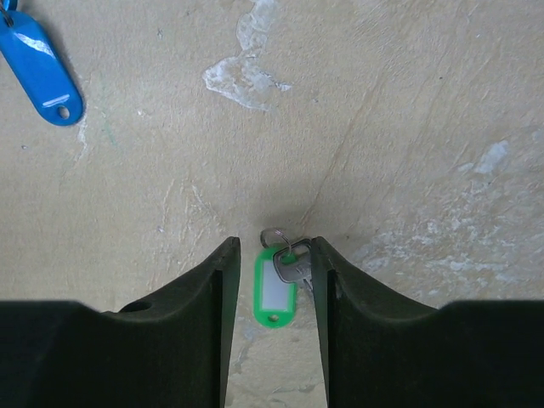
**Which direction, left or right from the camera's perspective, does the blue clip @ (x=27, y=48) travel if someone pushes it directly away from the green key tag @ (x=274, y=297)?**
left

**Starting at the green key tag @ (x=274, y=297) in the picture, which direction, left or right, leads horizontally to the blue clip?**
left

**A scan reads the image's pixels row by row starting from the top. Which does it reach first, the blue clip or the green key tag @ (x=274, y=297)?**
the blue clip

